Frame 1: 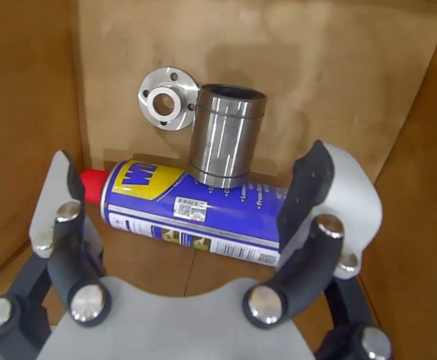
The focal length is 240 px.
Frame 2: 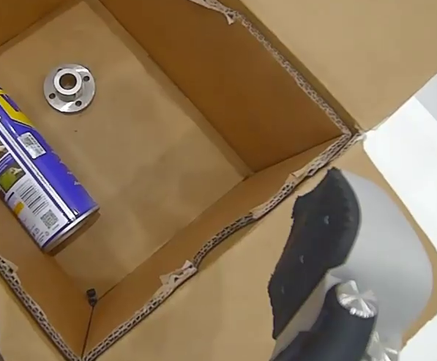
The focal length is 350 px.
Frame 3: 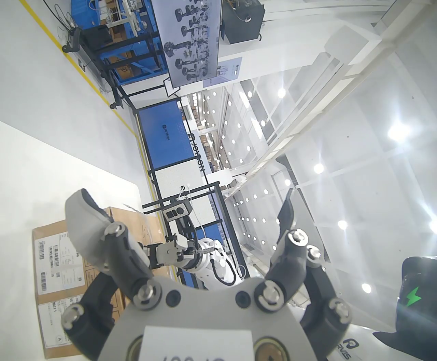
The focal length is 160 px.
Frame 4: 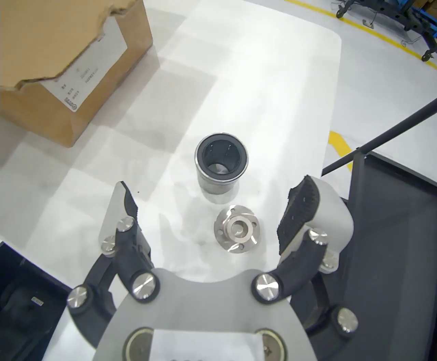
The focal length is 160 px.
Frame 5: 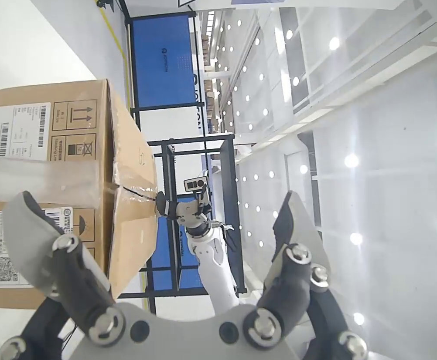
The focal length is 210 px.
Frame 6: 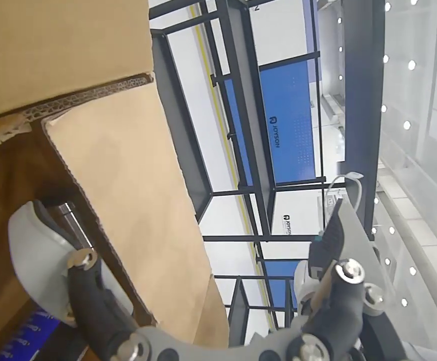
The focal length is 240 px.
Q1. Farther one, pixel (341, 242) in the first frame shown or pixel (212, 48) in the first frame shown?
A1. Pixel (212, 48) in the first frame shown lies farther out.

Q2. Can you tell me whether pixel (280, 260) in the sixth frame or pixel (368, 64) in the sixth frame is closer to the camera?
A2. Pixel (368, 64) in the sixth frame is nearer.

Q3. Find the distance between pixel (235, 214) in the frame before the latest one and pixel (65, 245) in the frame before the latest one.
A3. They're about 101.8 cm apart.

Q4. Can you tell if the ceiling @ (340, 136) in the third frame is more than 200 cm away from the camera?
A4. Yes.

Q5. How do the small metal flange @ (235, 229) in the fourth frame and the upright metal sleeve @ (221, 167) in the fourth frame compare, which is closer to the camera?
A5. The small metal flange is closest.

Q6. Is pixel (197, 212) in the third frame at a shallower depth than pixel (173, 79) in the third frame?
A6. No.

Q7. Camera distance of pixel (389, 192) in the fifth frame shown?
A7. Its depth is about 427.3 cm.

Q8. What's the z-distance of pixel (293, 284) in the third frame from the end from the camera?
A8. Maybe 6.2 cm.

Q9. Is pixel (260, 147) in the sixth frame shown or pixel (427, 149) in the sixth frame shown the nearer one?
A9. The nearer one is pixel (260, 147) in the sixth frame shown.

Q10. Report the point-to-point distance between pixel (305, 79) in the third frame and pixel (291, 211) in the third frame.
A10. ~564.6 cm

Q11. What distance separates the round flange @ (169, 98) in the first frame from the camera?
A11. Maybe 19.7 cm.

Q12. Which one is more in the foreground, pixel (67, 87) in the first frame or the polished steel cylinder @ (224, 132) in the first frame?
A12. The closer one is the polished steel cylinder @ (224, 132) in the first frame.

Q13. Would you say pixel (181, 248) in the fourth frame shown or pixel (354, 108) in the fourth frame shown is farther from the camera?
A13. It would be pixel (354, 108) in the fourth frame shown.

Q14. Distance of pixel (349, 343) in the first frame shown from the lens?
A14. About 7.5 cm.

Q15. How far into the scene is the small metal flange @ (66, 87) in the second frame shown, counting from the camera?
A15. Around 34.7 cm.

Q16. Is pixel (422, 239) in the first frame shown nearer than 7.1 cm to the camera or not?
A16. No.

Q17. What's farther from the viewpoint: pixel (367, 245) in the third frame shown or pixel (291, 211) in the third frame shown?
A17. The farther one is pixel (367, 245) in the third frame shown.

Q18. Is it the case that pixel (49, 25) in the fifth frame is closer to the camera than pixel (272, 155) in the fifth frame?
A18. Yes.

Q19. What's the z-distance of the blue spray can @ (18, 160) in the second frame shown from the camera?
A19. Roughly 27.1 cm.

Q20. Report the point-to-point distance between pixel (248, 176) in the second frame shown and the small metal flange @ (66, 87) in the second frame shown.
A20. Looks like 21.7 cm.

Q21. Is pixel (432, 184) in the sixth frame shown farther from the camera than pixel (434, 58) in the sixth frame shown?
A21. Yes.

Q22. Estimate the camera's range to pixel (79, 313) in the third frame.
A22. It's 6.3 cm away.

